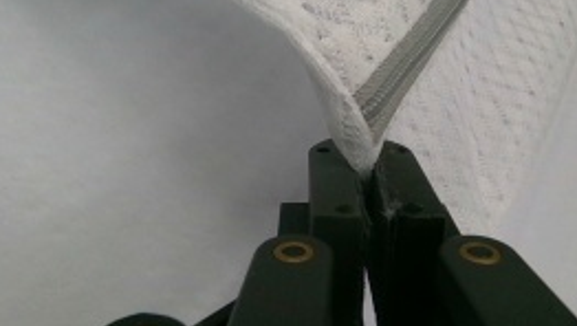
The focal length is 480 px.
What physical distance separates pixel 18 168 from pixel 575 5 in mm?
206

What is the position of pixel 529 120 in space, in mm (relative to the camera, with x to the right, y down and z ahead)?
(86, -15, 166)

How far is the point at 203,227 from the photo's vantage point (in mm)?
115

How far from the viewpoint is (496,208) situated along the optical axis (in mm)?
153

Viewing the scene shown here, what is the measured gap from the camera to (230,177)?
4.74 inches

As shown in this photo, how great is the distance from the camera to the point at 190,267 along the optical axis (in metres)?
0.11

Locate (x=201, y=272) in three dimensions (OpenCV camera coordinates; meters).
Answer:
(-0.020, 0.026, 0.113)

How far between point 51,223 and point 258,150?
1.98 inches

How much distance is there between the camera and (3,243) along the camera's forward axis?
99mm

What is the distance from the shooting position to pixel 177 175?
116 millimetres

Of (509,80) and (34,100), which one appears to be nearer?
(34,100)

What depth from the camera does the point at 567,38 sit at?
18.4 centimetres

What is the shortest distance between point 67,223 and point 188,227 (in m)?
0.03

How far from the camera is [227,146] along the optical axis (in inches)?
4.80

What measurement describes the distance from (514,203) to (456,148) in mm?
29

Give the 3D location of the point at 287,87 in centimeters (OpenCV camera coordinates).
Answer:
(0.0, -2.1, 13.1)

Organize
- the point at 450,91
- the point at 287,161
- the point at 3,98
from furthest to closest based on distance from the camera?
the point at 450,91
the point at 287,161
the point at 3,98

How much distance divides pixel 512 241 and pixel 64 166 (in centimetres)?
13.4

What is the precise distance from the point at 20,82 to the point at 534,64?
16.4 centimetres

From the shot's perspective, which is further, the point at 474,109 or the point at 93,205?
the point at 474,109

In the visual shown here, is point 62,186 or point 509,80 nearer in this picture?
point 62,186

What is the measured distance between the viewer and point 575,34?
0.19 meters

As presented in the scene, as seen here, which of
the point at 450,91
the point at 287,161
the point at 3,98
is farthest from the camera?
the point at 450,91
